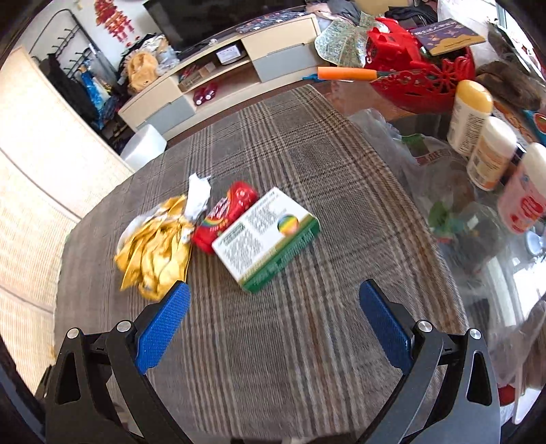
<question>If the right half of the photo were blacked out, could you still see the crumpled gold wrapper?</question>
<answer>yes</answer>
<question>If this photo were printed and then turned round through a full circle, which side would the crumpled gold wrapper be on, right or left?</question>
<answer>left</answer>
